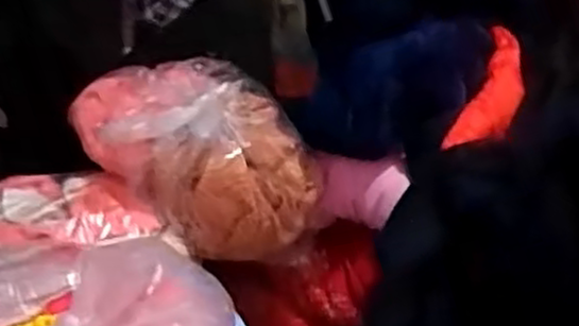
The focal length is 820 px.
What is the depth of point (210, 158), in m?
0.770
